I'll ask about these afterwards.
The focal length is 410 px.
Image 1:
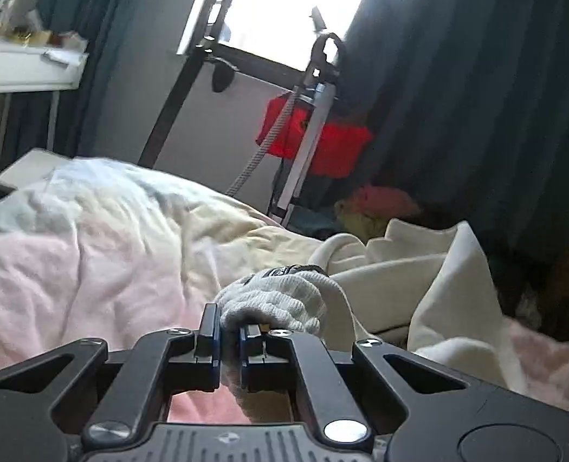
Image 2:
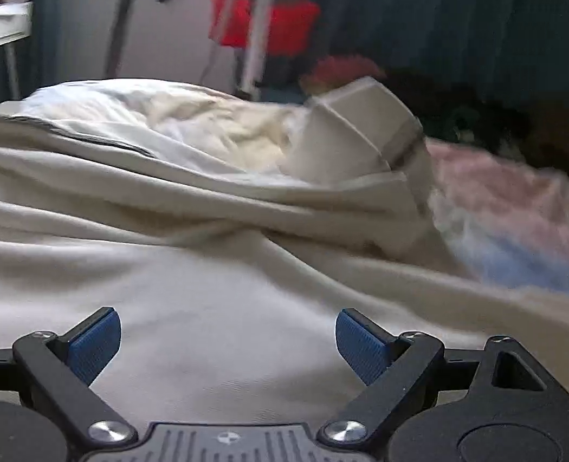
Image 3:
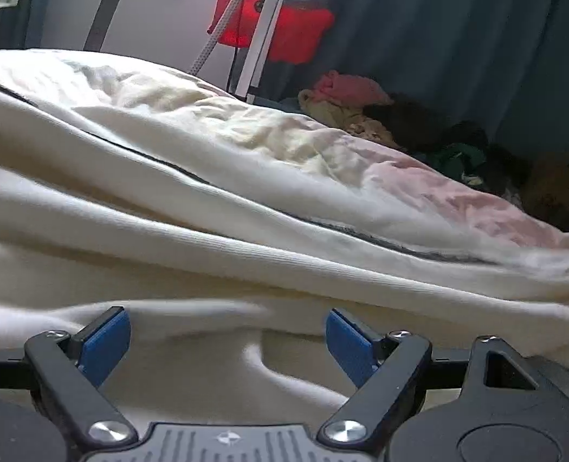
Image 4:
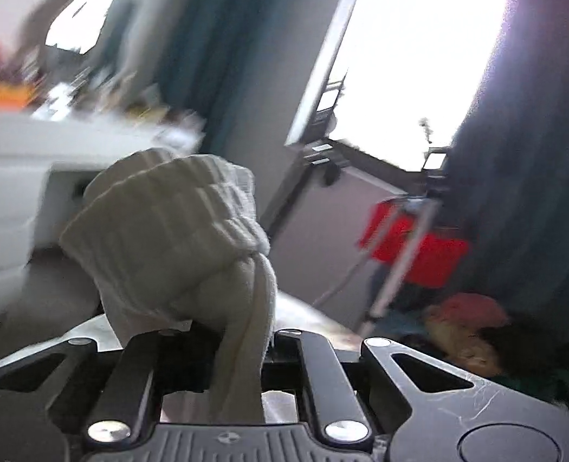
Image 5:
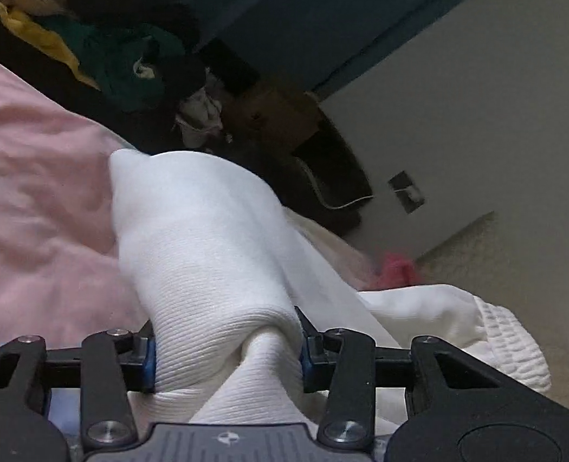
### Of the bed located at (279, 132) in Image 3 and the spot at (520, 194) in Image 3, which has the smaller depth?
the bed located at (279, 132) in Image 3

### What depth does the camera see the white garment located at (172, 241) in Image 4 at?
0.10 metres

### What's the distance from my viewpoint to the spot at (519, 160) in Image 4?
1.50 metres

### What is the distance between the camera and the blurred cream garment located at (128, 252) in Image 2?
0.29 metres

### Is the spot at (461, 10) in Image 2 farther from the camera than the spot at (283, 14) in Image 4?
no

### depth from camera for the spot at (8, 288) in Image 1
0.29 metres

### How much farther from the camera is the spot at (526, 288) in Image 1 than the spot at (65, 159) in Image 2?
1.15 metres

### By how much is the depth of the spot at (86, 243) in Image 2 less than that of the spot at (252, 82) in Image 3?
0.79 metres

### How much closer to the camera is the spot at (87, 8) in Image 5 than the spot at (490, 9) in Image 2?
0.64 metres

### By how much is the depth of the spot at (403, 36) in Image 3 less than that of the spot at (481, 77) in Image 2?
0.23 metres

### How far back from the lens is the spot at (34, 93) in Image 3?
0.32 metres

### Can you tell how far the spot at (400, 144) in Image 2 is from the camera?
0.45 metres

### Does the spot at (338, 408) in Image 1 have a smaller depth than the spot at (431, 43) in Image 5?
yes

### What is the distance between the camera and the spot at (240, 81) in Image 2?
1.22 metres

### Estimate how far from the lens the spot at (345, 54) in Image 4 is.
1.88 metres

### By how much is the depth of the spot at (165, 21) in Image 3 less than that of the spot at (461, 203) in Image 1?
0.26 metres

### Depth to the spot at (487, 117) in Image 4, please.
1.52 metres

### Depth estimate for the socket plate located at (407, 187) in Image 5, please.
1.75 metres

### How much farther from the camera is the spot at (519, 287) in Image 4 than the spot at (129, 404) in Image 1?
1.48 metres

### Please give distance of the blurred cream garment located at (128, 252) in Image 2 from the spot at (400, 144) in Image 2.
0.32 metres

